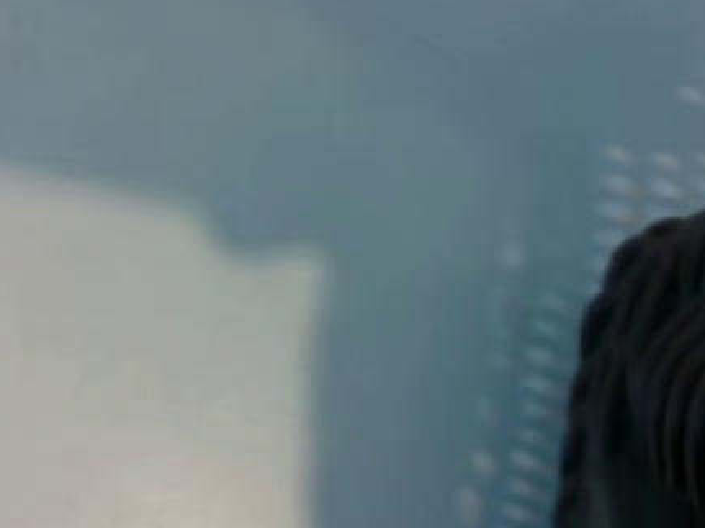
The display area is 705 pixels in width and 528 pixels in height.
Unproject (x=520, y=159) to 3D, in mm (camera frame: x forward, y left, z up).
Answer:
(183, -37, 23)

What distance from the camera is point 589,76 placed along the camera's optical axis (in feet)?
0.597

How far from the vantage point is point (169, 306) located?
0.580 ft

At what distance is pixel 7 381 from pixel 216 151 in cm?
6.3

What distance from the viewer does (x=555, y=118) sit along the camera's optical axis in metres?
0.183

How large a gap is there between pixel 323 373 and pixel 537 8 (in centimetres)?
9.1

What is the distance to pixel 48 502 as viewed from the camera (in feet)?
0.595

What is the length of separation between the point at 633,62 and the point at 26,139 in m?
0.128

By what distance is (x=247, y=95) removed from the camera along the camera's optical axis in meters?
0.174

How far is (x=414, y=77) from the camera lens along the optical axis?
0.585 ft

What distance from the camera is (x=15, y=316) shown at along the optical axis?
173mm

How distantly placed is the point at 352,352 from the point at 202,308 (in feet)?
0.111

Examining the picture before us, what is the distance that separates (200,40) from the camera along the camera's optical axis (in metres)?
0.170

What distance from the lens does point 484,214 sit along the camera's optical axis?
184mm

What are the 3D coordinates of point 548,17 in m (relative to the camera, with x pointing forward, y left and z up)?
(0.179, -0.042, 0.053)

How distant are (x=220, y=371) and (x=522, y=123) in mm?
84

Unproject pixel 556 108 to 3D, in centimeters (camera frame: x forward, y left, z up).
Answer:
(18.2, -4.5, 3.4)

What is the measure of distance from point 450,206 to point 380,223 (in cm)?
1.6
